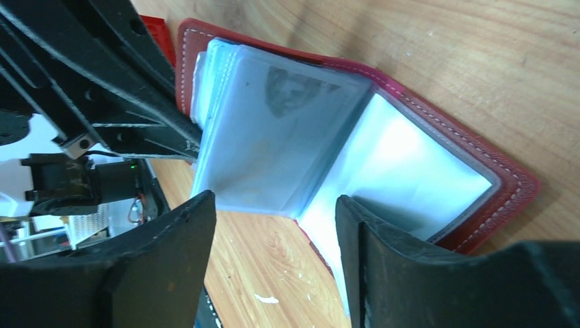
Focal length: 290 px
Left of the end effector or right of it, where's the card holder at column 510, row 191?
right
